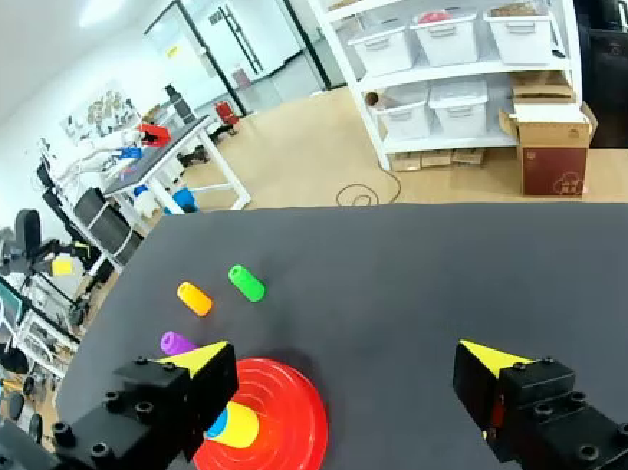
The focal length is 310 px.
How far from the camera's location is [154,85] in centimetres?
395.8

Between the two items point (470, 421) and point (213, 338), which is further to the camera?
point (213, 338)

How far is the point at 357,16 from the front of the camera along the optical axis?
5.082 ft

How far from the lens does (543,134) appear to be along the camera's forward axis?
0.99 m

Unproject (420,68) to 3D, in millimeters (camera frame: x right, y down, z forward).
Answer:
(516, -864, 1322)

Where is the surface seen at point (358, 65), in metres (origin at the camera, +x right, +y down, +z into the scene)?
(0.235, -1.013, 1.599)

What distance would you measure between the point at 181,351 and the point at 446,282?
0.35 metres

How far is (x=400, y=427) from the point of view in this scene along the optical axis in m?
0.23

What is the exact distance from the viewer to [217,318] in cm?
44.5

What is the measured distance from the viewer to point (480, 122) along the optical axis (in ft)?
4.56

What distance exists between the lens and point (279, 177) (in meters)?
2.40

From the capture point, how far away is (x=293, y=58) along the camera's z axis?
3.57 meters

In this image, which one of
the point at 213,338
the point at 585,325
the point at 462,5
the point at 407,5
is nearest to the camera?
the point at 585,325

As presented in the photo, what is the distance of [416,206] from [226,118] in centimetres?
423.5

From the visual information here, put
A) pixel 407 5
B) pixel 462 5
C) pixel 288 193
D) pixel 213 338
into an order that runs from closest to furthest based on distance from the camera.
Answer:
pixel 213 338 < pixel 462 5 < pixel 407 5 < pixel 288 193

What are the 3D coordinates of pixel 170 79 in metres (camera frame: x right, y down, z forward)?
(-2.450, -2.528, 4.151)

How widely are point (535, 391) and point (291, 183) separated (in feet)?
7.36

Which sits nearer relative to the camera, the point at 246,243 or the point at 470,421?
the point at 470,421

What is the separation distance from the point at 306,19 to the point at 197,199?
259.3 cm

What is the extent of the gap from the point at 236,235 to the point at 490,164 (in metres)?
1.50

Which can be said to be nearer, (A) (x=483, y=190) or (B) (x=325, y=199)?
(A) (x=483, y=190)

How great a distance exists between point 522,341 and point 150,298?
2.176 feet

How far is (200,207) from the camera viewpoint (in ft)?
8.88
